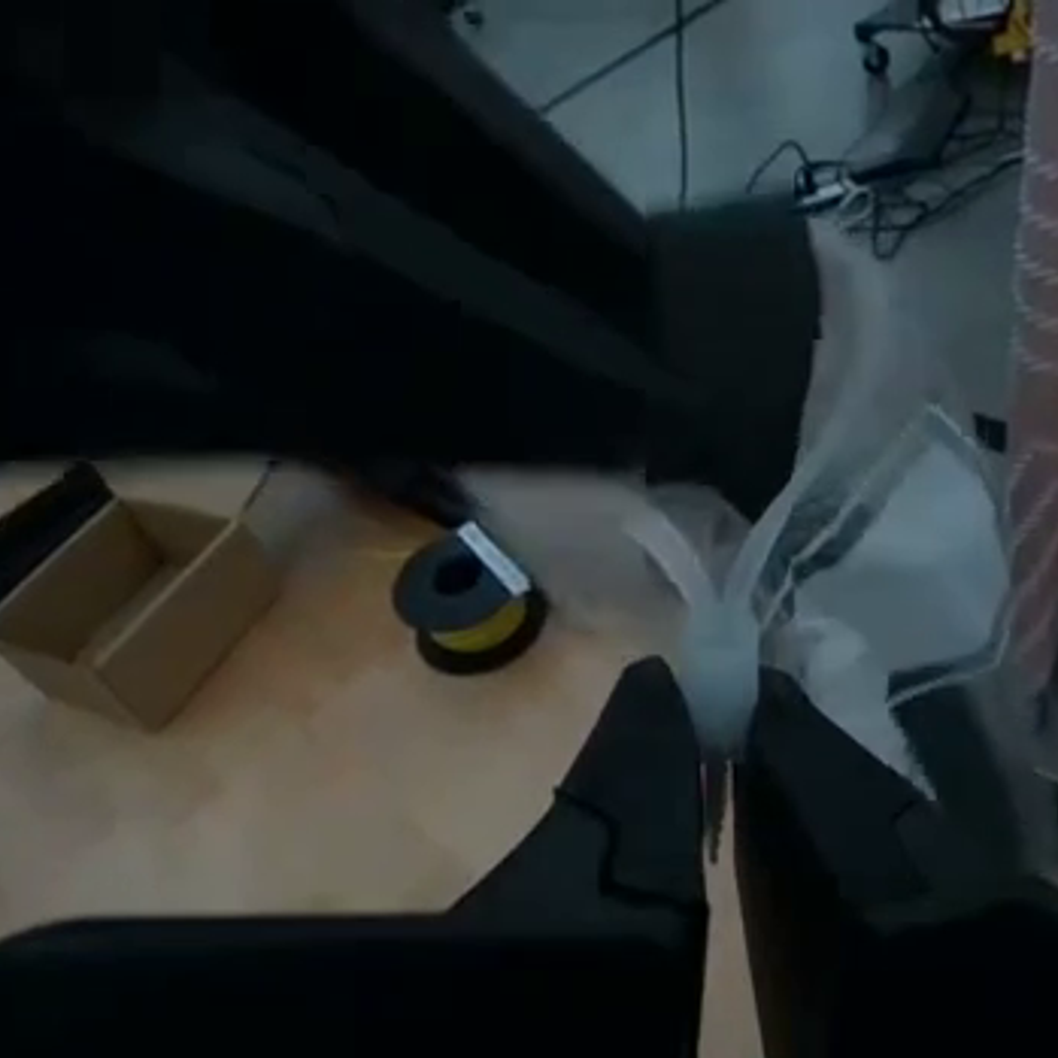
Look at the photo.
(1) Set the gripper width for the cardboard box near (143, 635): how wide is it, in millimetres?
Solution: The cardboard box near (143, 635): about 124 mm.
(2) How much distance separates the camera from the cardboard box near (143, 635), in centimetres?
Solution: I'd say 47.1 cm.
